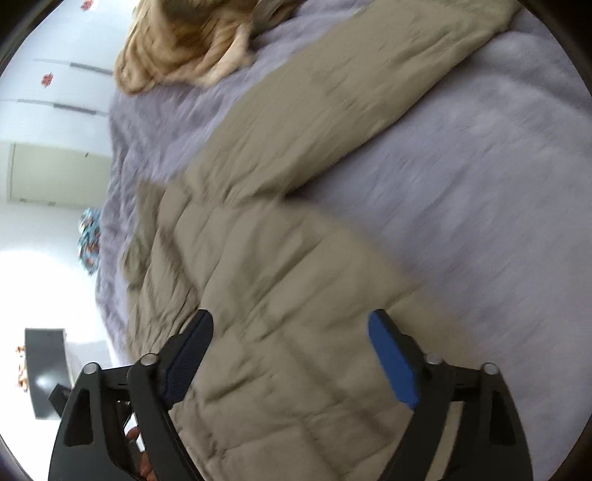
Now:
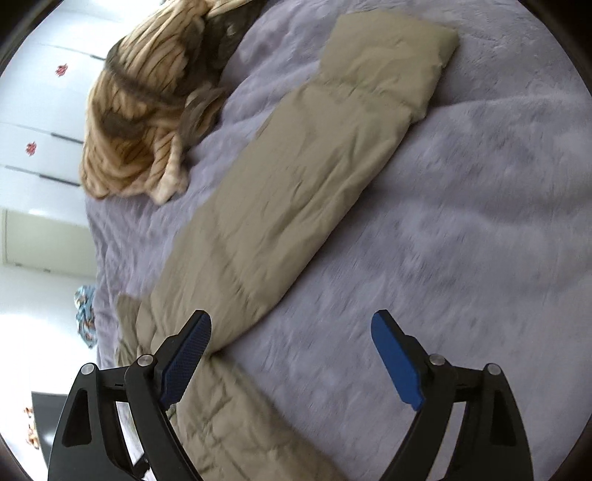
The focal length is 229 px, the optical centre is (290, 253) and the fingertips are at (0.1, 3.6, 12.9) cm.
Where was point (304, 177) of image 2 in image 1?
[421, 34]
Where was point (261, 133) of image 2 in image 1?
[362, 12]
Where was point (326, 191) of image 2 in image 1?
[443, 44]
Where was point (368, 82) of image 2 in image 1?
[461, 2]
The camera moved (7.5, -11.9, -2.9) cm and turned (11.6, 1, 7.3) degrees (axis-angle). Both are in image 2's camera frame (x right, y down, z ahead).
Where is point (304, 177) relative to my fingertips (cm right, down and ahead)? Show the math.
In image 1: (421, 34)
Lens distortion: too large to triangulate
Estimated depth ≈ 16.4 cm
Right of the camera ≈ 1.1 cm
Down from the camera ≈ -5.7 cm
Offset = (right, down, depth) - fingertips = (1.1, -5.7, 16.4) - (0.1, 3.6, 12.9) = (1.0, -9.3, 3.5) cm
If I closed now, would that point be between the fingertips? no
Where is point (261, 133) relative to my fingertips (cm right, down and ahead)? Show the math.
In image 1: (362, 12)
Lens distortion: too large to triangulate
Estimated depth ≈ 21.3 cm
Right of the camera ≈ -3.0 cm
Down from the camera ≈ -12.5 cm
Offset = (right, down, depth) - fingertips = (-3.0, -12.5, 21.3) - (0.1, 3.6, 12.9) = (-3.1, -16.1, 8.4) cm
If I closed now, would that point be between the fingertips? no
